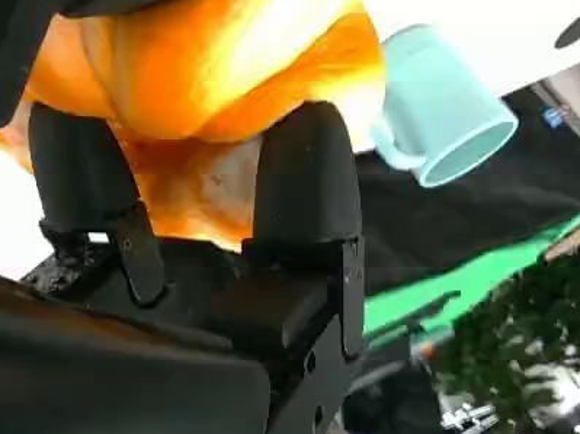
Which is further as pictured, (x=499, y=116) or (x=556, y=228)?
(x=556, y=228)

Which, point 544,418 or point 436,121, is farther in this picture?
point 544,418

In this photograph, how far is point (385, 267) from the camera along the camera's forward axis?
33.29 inches

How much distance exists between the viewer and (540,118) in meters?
1.09

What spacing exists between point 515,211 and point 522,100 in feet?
0.84

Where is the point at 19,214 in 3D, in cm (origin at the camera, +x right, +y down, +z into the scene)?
(-17.7, -0.2, 36.9)

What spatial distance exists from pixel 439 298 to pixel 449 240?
16.4 centimetres

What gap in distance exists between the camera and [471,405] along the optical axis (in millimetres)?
4155

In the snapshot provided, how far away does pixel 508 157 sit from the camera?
102.2cm

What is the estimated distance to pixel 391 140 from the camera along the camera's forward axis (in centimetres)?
39.2

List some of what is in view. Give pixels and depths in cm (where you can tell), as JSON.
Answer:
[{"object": "mug", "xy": [444, 119], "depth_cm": 38.6}, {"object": "bread", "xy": [239, 34]}]

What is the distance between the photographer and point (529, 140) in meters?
1.06

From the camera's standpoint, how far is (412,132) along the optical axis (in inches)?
15.36

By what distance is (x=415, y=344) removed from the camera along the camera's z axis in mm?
1380

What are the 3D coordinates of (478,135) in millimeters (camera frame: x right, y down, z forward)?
(137, -59, 415)

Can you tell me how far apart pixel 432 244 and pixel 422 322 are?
0.38 m

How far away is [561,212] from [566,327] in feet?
11.12
